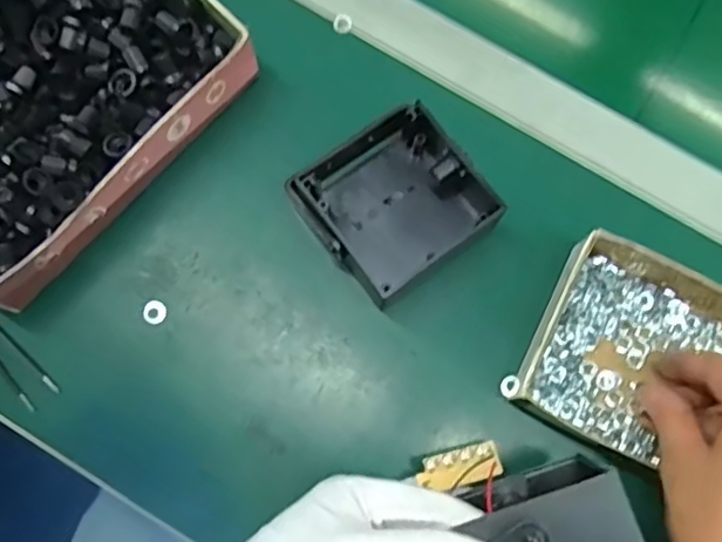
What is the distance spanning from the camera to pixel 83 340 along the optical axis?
382 mm

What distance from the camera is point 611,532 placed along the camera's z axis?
25.9cm

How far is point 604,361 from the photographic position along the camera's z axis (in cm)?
38.3

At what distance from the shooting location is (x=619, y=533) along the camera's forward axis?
25.9 centimetres

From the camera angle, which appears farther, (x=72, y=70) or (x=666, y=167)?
(x=666, y=167)

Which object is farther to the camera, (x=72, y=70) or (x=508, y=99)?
(x=508, y=99)

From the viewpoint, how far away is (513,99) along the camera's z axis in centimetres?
43.0

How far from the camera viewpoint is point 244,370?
38.1cm

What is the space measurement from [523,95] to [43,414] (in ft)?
1.094

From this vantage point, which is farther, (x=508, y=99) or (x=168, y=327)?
(x=508, y=99)

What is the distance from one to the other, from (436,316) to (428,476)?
0.090 m

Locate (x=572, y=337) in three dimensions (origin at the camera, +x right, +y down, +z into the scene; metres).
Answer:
(0.119, 0.037, 0.378)

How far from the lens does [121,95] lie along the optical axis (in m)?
0.362

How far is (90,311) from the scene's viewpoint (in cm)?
38.6

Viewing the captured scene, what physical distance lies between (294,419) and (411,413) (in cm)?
6.4

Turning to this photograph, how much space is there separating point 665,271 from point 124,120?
30.9 centimetres

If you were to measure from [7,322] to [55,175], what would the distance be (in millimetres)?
83

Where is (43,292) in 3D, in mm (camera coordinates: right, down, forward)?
(-174, 12, 388)

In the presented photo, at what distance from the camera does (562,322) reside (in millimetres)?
380

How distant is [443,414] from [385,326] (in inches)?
2.30

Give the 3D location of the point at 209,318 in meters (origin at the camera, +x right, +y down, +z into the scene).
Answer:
(-0.084, 0.026, 0.387)
